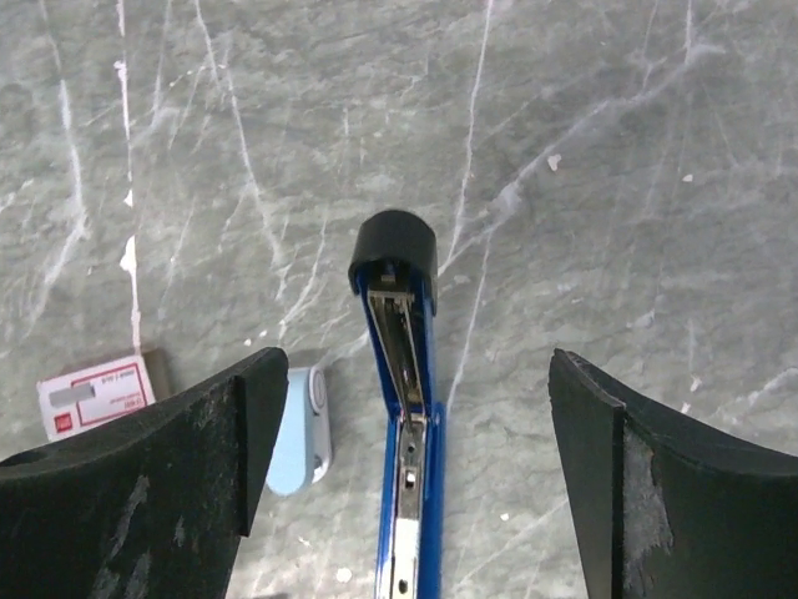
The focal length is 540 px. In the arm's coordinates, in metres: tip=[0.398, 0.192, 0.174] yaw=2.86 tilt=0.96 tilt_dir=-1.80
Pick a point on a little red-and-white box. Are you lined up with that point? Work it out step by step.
Little red-and-white box: pixel (91, 396)
Spot straight below the gripper: (452, 354)
Gap right in the picture: about -0.208 m
Gap up in the picture: about -0.024 m
Picture right, in the arm's axes = (cos(yaw), sin(yaw)) = (cos(2.86), sin(2.86)) = (-0.961, 0.278)
Picture up, in the arm's axes = (-sin(yaw), cos(yaw)) = (-0.278, -0.961)
Move = gap right * picture right + gap up * picture up = -0.208 * (-0.961, 0.278) + (-0.024) * (-0.278, -0.961) = (0.207, -0.035) m
Target = tip + move = (0.398, 0.192) + (0.207, -0.035) = (0.605, 0.157) m
Distance to move = sqrt(0.207^2 + (-0.035)^2) = 0.210 m
Lined up (within 0.02 m)? 0.210 >= 0.02, so no
